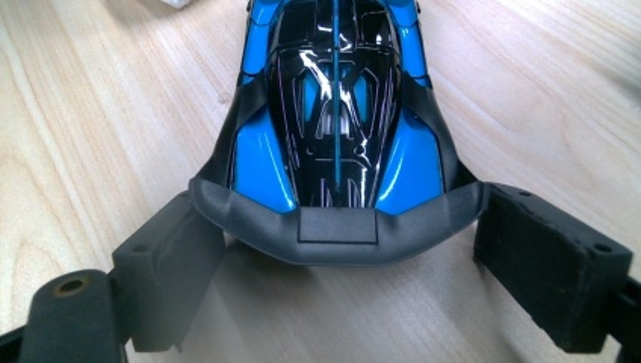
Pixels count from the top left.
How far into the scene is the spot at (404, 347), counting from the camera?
3.5in.
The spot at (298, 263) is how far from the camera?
2.8in.
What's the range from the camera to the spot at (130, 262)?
2.4in.
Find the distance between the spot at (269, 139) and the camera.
3.1in.
